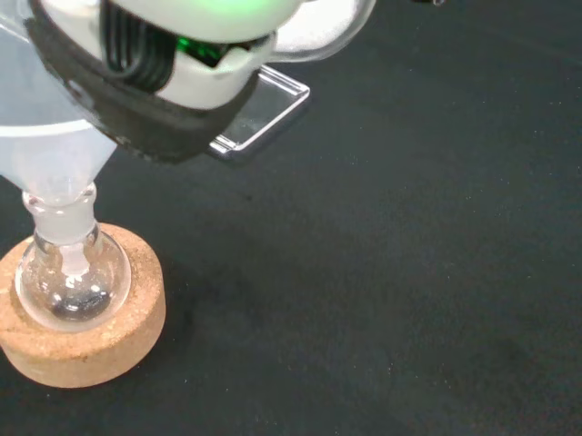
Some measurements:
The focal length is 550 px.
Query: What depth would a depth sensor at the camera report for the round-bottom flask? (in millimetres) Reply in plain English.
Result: From the lens, the round-bottom flask is about 238 millimeters away.
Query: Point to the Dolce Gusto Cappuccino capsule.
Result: This image doesn't seem to have a Dolce Gusto Cappuccino capsule in it.
